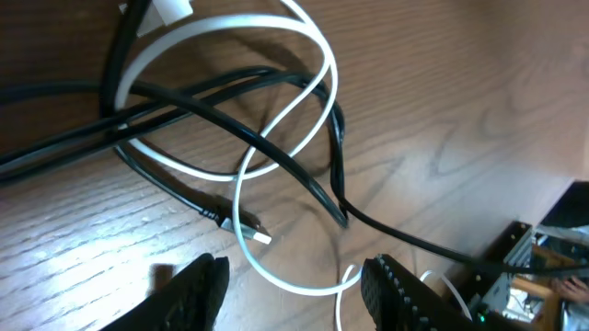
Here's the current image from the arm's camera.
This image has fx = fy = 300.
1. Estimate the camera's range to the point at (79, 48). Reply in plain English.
I'd say 11.4 centimetres.
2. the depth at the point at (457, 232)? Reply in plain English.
Somewhere near 34.2 centimetres.
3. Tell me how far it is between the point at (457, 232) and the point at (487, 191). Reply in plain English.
7.7 centimetres
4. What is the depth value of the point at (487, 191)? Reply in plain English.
Its depth is about 37.4 centimetres.
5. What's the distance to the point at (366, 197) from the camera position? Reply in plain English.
Approximately 23.3 centimetres.
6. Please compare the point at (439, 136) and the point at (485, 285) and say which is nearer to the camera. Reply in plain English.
The point at (439, 136) is nearer.
